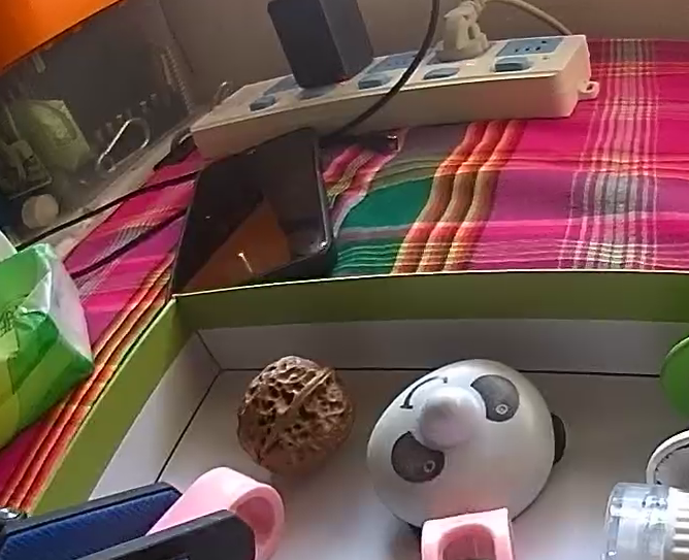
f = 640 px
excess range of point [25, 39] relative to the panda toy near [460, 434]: 0.268 meters
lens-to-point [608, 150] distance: 0.264 meters
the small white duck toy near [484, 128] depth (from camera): not found
